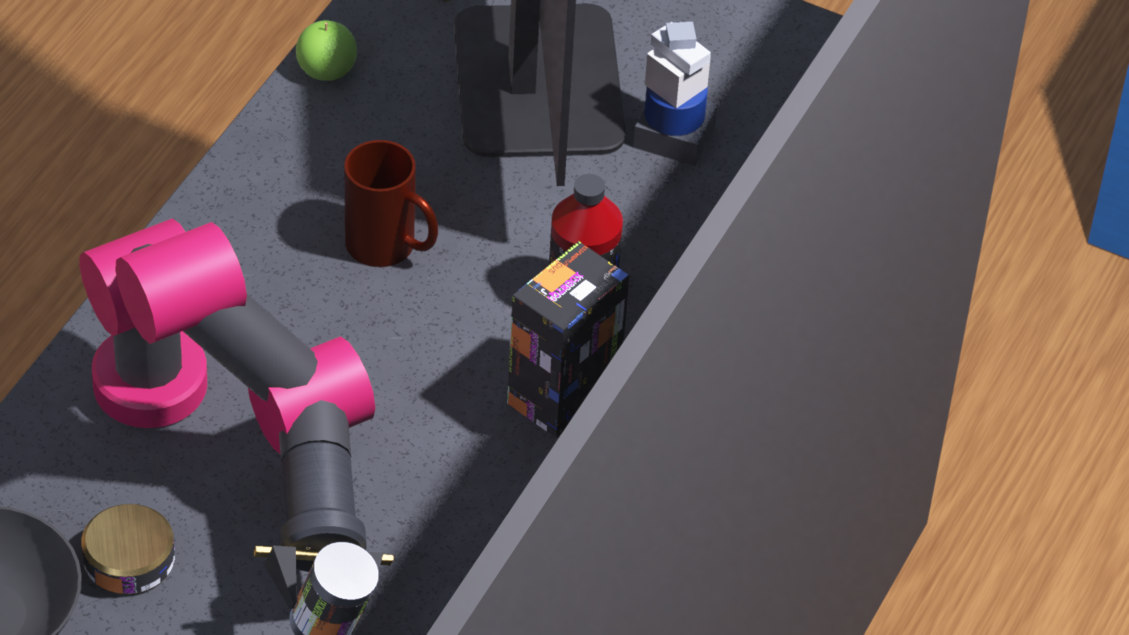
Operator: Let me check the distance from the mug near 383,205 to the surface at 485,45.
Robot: 1.1 ft.
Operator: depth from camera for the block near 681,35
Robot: 11.6 ft.
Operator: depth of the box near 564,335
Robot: 10.7 ft.
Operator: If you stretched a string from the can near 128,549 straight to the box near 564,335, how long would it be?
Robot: 1.5 ft.
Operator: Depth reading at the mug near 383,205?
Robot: 11.3 ft.
